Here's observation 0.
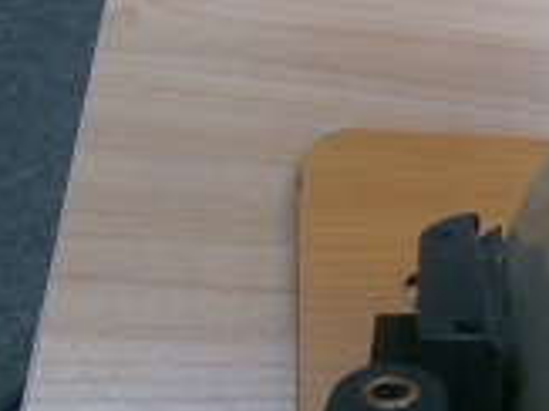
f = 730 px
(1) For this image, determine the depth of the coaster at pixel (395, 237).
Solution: ~159 mm
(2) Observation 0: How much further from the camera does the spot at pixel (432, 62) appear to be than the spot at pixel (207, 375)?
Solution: ~46 mm
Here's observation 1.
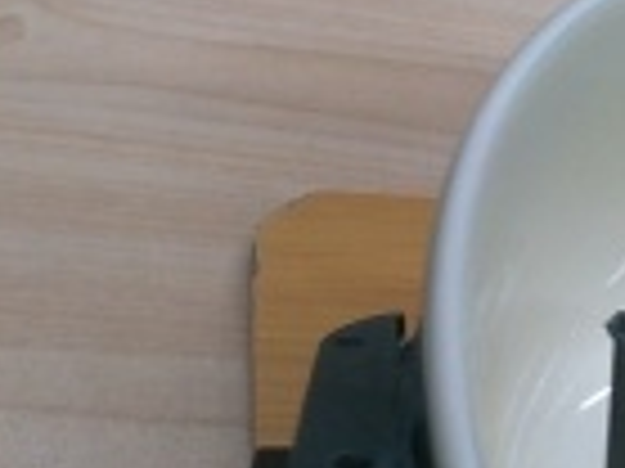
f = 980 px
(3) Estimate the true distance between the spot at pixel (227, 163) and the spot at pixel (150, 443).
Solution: ~52 mm
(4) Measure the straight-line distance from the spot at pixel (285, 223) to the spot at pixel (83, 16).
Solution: ~57 mm
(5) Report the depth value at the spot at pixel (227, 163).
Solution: ~168 mm
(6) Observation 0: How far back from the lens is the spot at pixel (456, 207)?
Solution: ~163 mm
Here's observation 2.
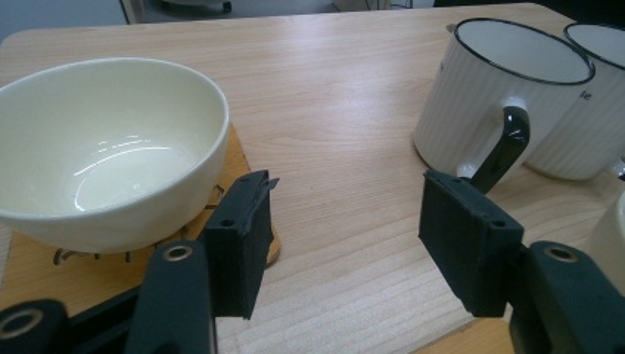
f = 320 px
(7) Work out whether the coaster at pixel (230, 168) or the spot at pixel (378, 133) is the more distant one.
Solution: the spot at pixel (378, 133)
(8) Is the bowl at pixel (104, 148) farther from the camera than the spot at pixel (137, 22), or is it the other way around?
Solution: the spot at pixel (137, 22)
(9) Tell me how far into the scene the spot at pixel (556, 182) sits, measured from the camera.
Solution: ~263 mm
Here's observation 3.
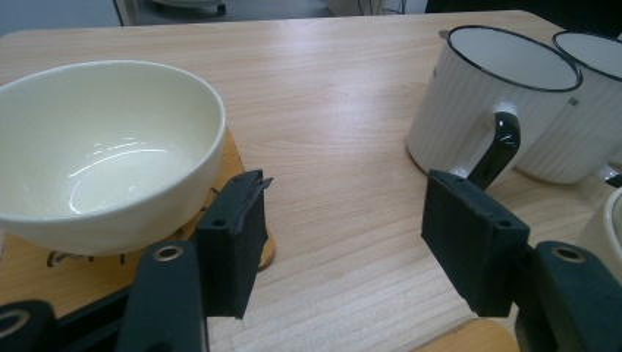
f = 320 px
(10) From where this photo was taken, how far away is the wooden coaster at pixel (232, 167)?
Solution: ~235 mm
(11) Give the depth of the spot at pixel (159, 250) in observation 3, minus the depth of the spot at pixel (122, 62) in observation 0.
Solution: -117 mm
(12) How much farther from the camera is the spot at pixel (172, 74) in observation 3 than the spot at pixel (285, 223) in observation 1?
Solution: 38 mm
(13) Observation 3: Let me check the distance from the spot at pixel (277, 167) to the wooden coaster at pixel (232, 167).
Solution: ~34 mm
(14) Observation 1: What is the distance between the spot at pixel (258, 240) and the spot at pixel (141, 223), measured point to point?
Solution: ~19 mm
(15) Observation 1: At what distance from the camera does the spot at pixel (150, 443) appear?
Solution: ~136 mm
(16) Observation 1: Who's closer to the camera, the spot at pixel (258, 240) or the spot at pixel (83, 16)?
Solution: the spot at pixel (258, 240)
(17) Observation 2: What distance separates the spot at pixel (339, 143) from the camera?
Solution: ~267 mm
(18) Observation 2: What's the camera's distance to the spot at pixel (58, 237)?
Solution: ~130 mm
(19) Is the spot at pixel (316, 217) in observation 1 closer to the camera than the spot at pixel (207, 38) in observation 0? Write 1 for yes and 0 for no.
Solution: 1
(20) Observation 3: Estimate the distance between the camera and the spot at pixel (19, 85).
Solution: ~169 mm
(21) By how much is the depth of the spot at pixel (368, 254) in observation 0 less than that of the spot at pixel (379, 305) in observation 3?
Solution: 25 mm
